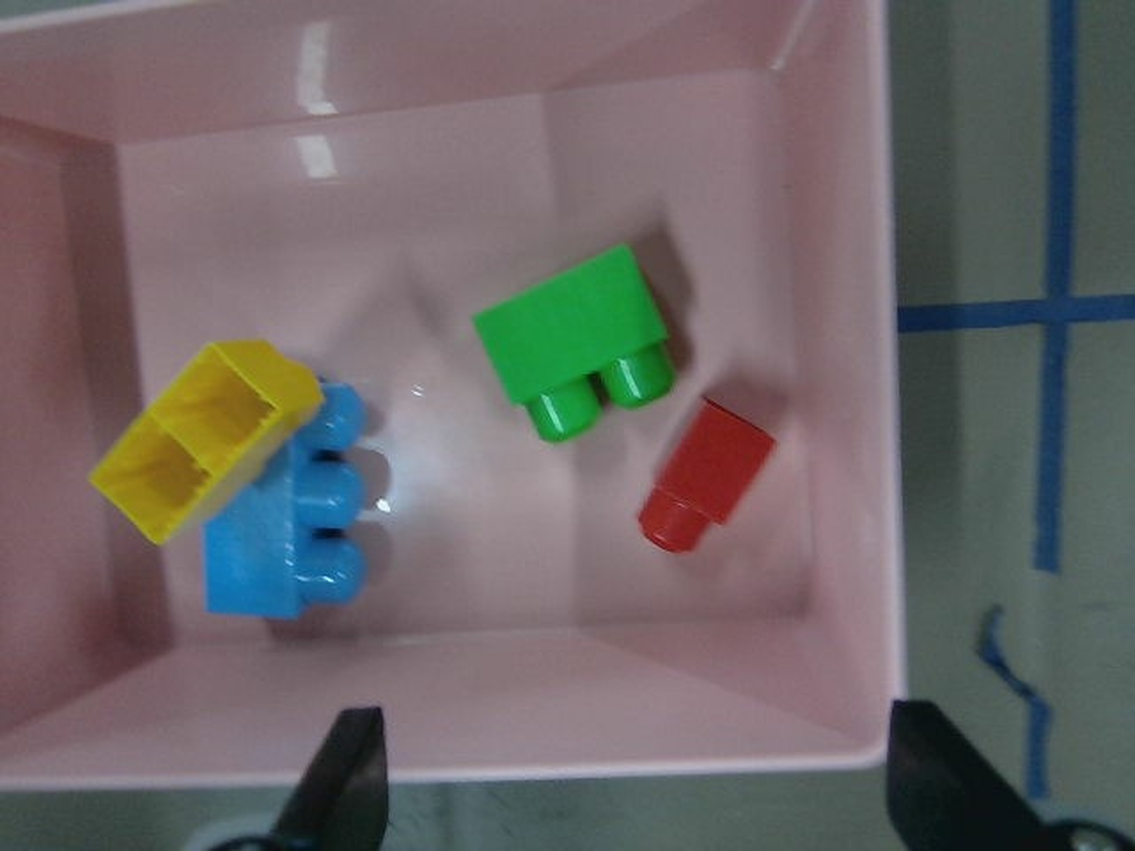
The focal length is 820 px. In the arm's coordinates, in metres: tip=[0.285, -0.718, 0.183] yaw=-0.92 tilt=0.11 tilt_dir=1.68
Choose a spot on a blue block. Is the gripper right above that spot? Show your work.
Blue block: at (281, 557)
Going straight down, the gripper lands at: (642, 541)
Gap right in the image ~ -0.139 m
Gap up in the image ~ 0.000 m
Image right, in the arm's axes = (cos(yaw), sin(yaw)) = (cos(-0.92), sin(-0.92)) = (0.606, -0.796)
Image up, in the arm's axes = (-sin(yaw), cos(yaw)) = (0.796, 0.606)
Move = gap right * image right + gap up * image up = -0.139 * (0.606, -0.796) + 0.000 * (0.796, 0.606) = (-0.084, 0.111) m
Goal = tip + move = (0.285, -0.718) + (-0.084, 0.111) = (0.201, -0.607) m
Distance to move = sqrt((-0.084)**2 + 0.111**2) = 0.139 m
Lined up (within 0.02 m)? 0.139 >= 0.02, so no
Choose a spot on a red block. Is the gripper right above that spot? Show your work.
Red block: at (722, 451)
Going straight down, the gripper lands at: (642, 541)
Gap right in the image ~ 0.030 m
Gap up in the image ~ 0.039 m
Image right, in the arm's axes = (cos(yaw), sin(yaw)) = (cos(-0.92), sin(-0.92)) = (0.606, -0.796)
Image up, in the arm's axes = (-sin(yaw), cos(yaw)) = (0.796, 0.606)
Move = gap right * image right + gap up * image up = 0.030 * (0.606, -0.796) + 0.039 * (0.796, 0.606) = (0.049, 0.000) m
Goal = tip + move = (0.285, -0.718) + (0.049, 0.000) = (0.334, -0.718) m
Distance to move = sqrt(0.049**2 + 0.000**2) = 0.049 m
Lined up (within 0.02 m)? 0.049 >= 0.02, so no
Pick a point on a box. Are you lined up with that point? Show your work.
Box: at (325, 178)
Going straight down, the gripper lands at: (642, 541)
Gap right in the image ~ -0.125 m
Gap up in the image ~ 0.149 m
Image right, in the arm's axes = (cos(yaw), sin(yaw)) = (cos(-0.92), sin(-0.92)) = (0.606, -0.796)
Image up, in the arm's axes = (-sin(yaw), cos(yaw)) = (0.796, 0.606)
Move = gap right * image right + gap up * image up = -0.125 * (0.606, -0.796) + 0.149 * (0.796, 0.606) = (0.043, 0.190) m
Goal = tip + move = (0.285, -0.718) + (0.043, 0.190) = (0.328, -0.528) m
Distance to move = sqrt(0.043**2 + 0.190**2) = 0.195 m
Lined up (within 0.02 m)? 0.195 >= 0.02, so no
